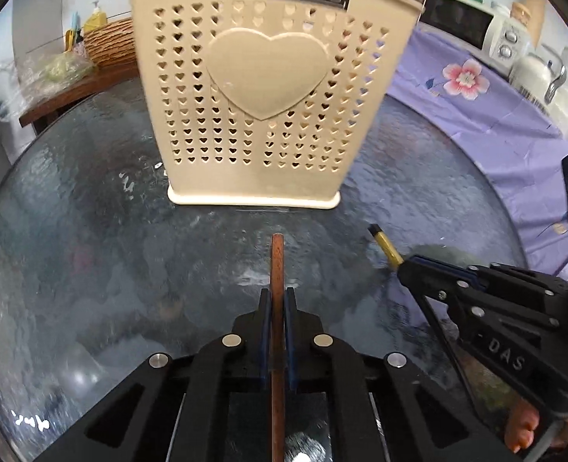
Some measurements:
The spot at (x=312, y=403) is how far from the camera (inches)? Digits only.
4.0
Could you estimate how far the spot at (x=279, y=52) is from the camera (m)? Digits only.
0.085
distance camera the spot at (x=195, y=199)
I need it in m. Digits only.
0.163
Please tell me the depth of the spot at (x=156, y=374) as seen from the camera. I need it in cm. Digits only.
5.7
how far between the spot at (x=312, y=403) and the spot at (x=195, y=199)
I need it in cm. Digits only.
15.2
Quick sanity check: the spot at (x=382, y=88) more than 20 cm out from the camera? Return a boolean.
false
